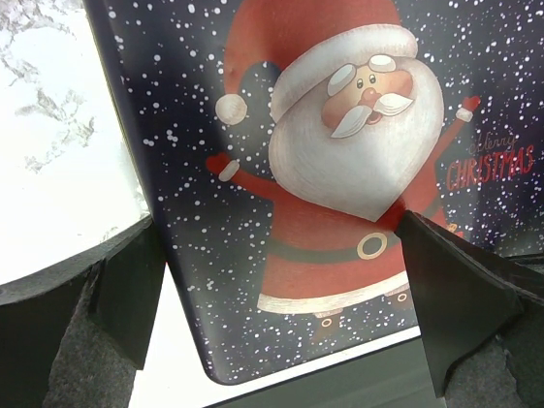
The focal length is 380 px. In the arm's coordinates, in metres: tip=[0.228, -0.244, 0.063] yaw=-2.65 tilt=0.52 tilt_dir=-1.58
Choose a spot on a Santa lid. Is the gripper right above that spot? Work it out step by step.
Santa lid: at (319, 15)
Going straight down, the gripper lands at: (287, 224)
Offset right in the picture ~ 0.007 m
Offset up in the picture ~ 0.076 m
Picture right, in the arm's axes = (cos(yaw), sin(yaw)) = (cos(-2.65), sin(-2.65)) = (-0.882, -0.472)
Picture up, in the arm's axes = (-sin(yaw), cos(yaw)) = (0.472, -0.882)
Move = offset right * picture right + offset up * picture up = 0.007 * (-0.882, -0.472) + 0.076 * (0.472, -0.882) = (0.030, -0.070) m
New position = tip + move = (0.228, -0.244) + (0.030, -0.070) = (0.258, -0.314) m
Length of the move = sqrt(0.030**2 + (-0.070)**2) = 0.076 m
Lined up (within 0.02 m)? 0.076 >= 0.02, so no
